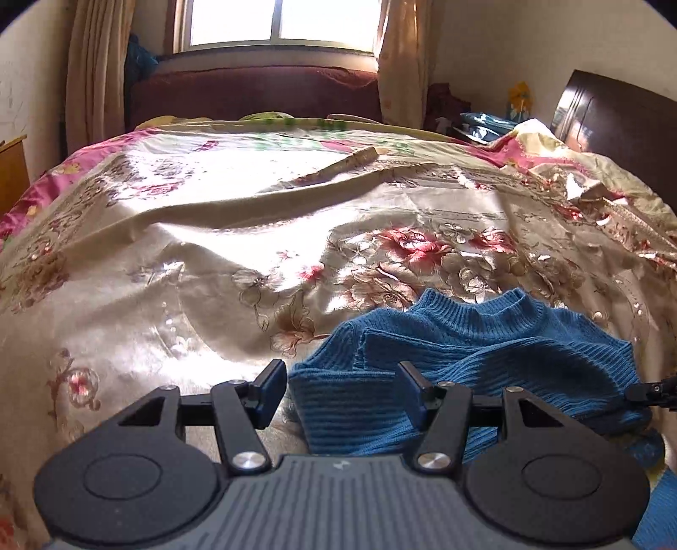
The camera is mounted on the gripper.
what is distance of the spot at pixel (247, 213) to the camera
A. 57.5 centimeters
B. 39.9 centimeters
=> B.
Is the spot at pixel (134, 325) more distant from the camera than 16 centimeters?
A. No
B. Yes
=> B.
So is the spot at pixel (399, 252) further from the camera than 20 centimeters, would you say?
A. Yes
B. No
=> A.
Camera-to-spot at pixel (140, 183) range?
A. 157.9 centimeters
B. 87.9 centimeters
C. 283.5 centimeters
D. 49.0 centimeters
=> D.
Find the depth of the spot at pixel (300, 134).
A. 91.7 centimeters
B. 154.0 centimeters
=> A.
